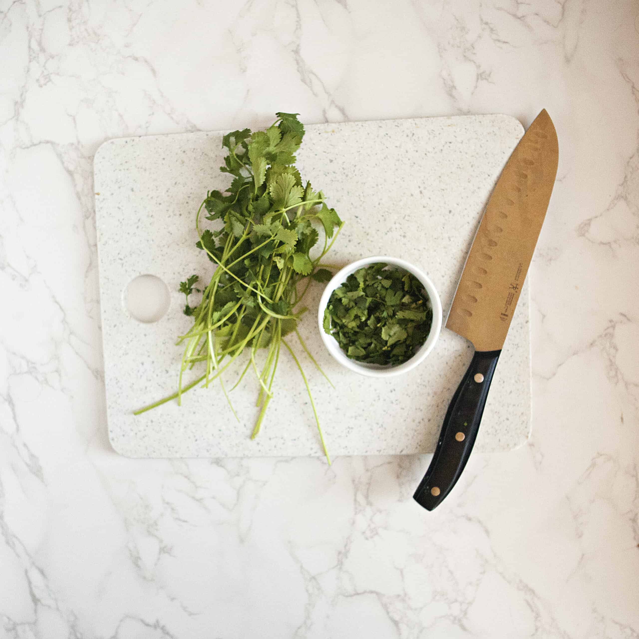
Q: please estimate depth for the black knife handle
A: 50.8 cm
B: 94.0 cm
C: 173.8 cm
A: A
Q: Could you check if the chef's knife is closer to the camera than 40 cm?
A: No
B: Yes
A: A
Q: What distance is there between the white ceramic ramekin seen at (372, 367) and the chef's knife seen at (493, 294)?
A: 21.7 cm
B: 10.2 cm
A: B
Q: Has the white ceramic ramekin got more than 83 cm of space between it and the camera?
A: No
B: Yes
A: A
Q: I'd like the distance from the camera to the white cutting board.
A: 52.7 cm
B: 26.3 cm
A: A
